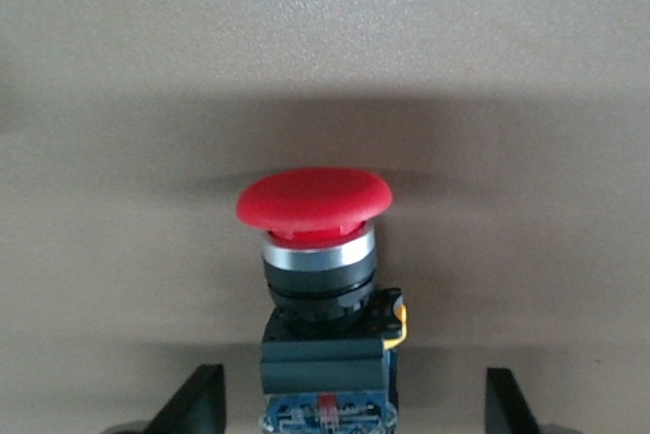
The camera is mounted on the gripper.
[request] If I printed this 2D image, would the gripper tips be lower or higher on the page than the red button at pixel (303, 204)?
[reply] lower
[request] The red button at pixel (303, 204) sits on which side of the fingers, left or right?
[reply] left
